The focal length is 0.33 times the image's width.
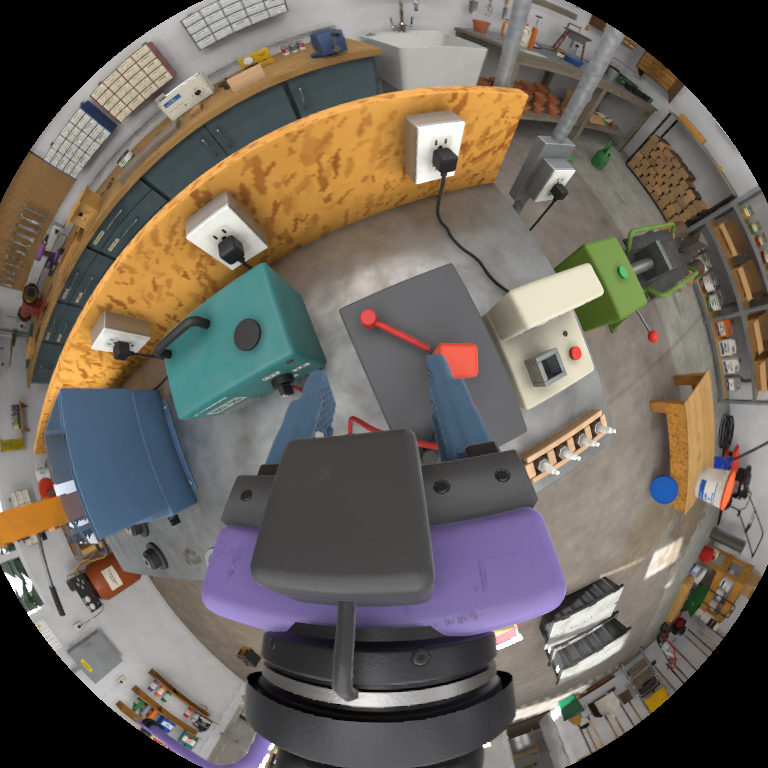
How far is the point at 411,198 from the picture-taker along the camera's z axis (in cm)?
39.3

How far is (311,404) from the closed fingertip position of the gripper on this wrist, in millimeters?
49

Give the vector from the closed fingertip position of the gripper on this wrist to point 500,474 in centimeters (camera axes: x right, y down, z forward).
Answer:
(3.6, 2.7, -9.5)

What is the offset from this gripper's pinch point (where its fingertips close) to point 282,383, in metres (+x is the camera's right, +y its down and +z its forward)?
(-0.133, 0.001, 0.168)

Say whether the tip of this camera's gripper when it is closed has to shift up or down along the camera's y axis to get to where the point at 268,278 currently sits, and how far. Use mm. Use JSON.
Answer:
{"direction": "up", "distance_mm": 130}

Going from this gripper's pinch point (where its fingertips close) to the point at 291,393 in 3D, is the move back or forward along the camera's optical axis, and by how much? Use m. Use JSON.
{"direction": "forward", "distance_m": 0.183}

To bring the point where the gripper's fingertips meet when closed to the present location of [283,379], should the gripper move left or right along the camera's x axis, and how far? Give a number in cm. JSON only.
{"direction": "left", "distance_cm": 13.0}

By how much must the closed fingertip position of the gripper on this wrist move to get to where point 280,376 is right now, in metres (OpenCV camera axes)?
(-0.135, -0.008, 0.164)

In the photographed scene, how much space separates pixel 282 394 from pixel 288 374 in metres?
0.029

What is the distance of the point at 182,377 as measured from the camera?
28.4cm

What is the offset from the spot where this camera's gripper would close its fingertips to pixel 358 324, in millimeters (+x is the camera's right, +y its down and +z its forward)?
(-22, -57, 87)

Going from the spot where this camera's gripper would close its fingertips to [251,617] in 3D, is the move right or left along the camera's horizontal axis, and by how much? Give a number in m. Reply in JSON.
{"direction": "left", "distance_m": 0.028}

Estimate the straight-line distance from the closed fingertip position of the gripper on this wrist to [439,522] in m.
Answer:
0.109

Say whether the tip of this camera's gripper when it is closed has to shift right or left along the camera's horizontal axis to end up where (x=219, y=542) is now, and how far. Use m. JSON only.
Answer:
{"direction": "left", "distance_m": 0.045}

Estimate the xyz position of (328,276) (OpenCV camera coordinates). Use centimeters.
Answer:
(-9.7, -18.8, 41.4)

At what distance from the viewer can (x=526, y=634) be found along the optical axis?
1.139 meters

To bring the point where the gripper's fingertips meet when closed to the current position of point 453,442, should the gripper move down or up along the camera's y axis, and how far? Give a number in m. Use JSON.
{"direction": "down", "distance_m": 0.023}

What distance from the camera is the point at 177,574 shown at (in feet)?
1.435

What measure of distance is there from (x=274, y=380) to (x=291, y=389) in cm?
3.1

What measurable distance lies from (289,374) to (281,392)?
0.090 feet
